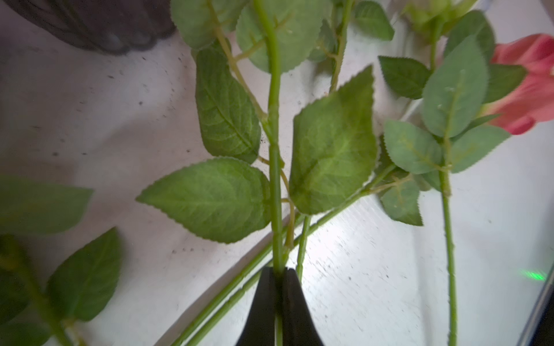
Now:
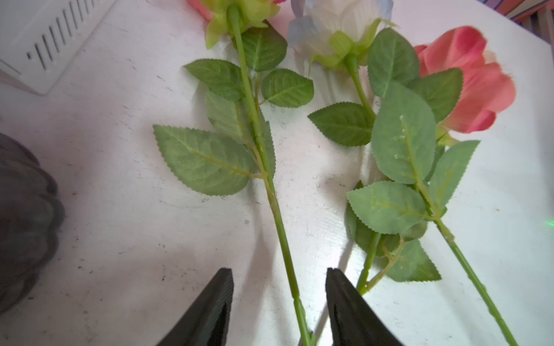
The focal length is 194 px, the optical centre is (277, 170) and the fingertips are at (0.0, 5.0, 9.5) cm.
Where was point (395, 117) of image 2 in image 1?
[456, 69]
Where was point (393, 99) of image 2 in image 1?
[463, 52]
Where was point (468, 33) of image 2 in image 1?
[549, 43]
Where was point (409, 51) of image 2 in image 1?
[491, 39]
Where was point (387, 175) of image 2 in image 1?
[424, 120]
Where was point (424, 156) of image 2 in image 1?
[461, 119]
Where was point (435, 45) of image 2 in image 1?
[515, 44]
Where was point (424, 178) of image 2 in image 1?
[452, 136]
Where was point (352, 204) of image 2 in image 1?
[385, 131]
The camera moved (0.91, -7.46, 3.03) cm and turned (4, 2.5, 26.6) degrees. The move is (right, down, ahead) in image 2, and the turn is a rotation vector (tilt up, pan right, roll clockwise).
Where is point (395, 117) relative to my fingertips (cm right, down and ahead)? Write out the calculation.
In image 1: (456, 69)
Lens distortion: small
Corrected for the turn = (456, 69) rotated by (-4, -2.5, -26.6) degrees = (378, 27)
Disparity in y = 27 - 117 = -90 px
Pixels from centre = 27 - 170 = -143 px
Depth = (focal length × move down - pixels from centre × move ahead) / disparity = (194 × (-7.46) - (-143) × 3.03) / (-90) = (-1447.24 - (-433.29)) / (-90) = -1013.95 / (-90) = 11.3 cm
Right of the camera ≈ 6.9 cm
Down from the camera ≈ -2.9 cm
Offset = (right, down, depth) - fingertips = (6.9, -2.9, 11.3) - (0.0, 5.0, 9.5) = (6.9, -7.9, 1.8) cm
Between the fingers? no
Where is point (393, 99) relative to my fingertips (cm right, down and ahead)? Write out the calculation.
In image 1: (463, 52)
Lens distortion: small
Corrected for the turn = (463, 52) rotated by (-4, -2.5, -26.6) degrees = (376, 11)
Disparity in y = 11 - 99 = -88 px
Pixels from centre = 11 - 170 = -159 px
Depth = (focal length × move down - pixels from centre × move ahead) / disparity = (194 × (-7.46) - (-159) × 3.03) / (-88) = (-1447.24 - (-481.77)) / (-88) = -965.47 / (-88) = 11.0 cm
Right of the camera ≈ 6.6 cm
Down from the camera ≈ -3.8 cm
Offset = (right, down, depth) - fingertips = (6.6, -3.8, 11.0) - (0.0, 5.0, 9.5) = (6.6, -8.8, 1.5) cm
Between the fingers? no
